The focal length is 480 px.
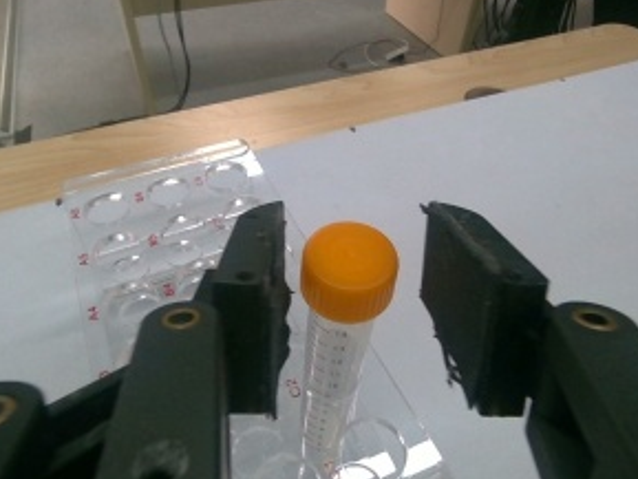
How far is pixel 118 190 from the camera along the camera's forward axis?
0.620 feet

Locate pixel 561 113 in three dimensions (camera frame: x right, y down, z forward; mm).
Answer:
(186, -96, 370)

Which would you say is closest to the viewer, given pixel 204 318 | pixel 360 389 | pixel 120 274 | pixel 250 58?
pixel 204 318

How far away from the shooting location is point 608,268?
0.26 meters

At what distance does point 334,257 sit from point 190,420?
0.144 feet

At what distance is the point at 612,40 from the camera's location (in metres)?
0.51

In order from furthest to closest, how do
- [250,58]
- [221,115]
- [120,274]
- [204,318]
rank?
[250,58]
[221,115]
[120,274]
[204,318]

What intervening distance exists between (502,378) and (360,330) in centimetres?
2.6

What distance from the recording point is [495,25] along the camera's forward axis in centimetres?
166.1

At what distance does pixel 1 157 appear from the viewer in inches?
13.59

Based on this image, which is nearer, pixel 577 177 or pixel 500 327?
pixel 500 327

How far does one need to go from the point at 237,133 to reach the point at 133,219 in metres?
0.21

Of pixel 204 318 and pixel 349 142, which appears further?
pixel 349 142

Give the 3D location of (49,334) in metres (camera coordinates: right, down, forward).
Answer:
(-0.128, 0.045, 0.223)

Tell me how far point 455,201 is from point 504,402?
228mm

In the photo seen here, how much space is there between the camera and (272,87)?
168.9 cm

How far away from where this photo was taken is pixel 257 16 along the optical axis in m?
2.12

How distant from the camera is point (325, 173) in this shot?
31.0 centimetres

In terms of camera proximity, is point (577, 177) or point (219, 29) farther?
point (219, 29)

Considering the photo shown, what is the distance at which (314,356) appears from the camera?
0.337ft

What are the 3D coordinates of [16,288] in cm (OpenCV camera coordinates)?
(-15.5, 2.5, 24.0)

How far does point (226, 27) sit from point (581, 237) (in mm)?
2044

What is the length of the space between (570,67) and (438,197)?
0.27 metres
